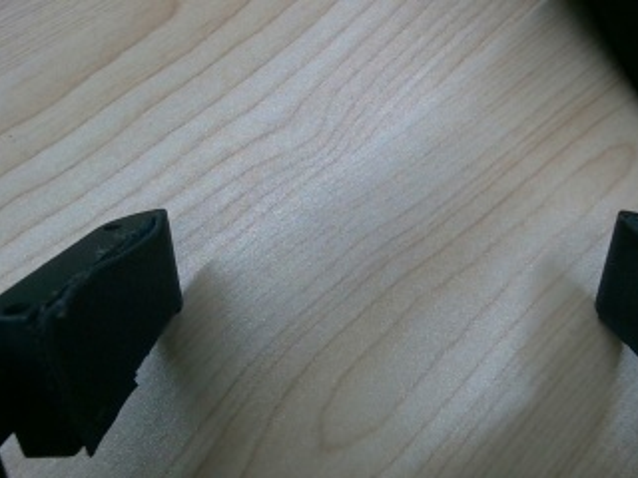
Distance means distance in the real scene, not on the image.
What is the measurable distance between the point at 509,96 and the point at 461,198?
35 mm

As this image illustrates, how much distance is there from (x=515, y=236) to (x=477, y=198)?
1.3 centimetres

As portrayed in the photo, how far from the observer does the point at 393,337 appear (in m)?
0.091

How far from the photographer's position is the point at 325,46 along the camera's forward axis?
12.3cm

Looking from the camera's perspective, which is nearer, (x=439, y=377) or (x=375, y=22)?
(x=439, y=377)

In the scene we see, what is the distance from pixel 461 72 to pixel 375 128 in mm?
31

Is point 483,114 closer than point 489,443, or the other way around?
point 489,443

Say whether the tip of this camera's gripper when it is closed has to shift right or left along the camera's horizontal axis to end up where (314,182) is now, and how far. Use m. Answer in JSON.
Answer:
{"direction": "left", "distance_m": 0.021}

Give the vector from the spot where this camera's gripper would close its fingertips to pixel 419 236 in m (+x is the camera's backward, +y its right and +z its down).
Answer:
(0.011, 0.004, -0.007)

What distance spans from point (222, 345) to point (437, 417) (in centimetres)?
4.7

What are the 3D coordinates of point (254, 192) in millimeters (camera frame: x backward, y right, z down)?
(-107, -15, -11)

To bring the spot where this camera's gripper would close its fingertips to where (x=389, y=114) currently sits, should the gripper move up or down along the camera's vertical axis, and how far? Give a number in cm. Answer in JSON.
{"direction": "up", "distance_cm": 3.9}

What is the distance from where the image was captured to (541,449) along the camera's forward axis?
0.267 feet

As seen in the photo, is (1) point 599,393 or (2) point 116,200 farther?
(2) point 116,200

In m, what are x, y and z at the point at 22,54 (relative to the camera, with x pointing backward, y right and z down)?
(-0.128, -0.083, -0.052)

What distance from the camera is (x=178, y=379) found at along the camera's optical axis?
9.2 centimetres

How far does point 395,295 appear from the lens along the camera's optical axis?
9.5 cm

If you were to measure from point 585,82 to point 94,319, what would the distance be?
0.129 metres

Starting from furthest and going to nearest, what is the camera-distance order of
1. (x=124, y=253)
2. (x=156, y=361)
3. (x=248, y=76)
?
(x=248, y=76) → (x=156, y=361) → (x=124, y=253)

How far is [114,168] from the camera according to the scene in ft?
0.367

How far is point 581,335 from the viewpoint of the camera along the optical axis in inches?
3.49

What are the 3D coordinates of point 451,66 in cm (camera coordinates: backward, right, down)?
(-11.8, 3.7, -4.8)

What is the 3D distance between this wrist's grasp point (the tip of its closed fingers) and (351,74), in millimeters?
54

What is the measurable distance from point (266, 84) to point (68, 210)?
59 mm

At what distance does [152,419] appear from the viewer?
0.089m

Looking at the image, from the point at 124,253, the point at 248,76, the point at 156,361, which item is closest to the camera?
the point at 124,253

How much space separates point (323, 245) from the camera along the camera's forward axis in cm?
10.0
